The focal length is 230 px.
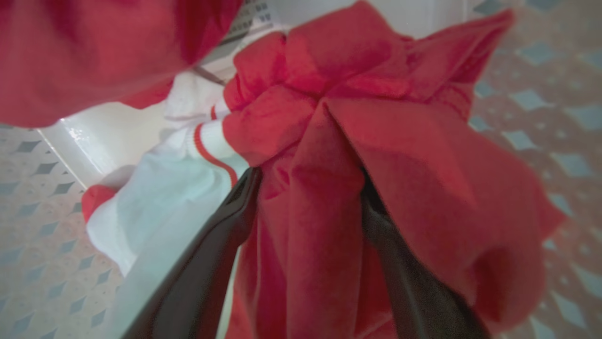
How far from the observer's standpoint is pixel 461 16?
101mm

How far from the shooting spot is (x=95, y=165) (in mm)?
114

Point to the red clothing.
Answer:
(310, 225)

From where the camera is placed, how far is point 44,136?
9.9 centimetres

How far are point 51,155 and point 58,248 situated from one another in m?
0.043

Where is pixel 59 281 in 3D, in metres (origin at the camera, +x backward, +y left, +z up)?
(-0.093, 0.105, -0.053)

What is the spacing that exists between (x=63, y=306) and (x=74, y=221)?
3.6 cm

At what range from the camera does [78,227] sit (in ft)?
0.342

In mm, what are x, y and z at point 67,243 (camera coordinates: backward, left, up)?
(-100, 106, -38)

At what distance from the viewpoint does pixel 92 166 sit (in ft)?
0.373

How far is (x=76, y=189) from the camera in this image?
0.350 feet

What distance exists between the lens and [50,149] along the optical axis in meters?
0.100

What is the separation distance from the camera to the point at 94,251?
10.9 centimetres
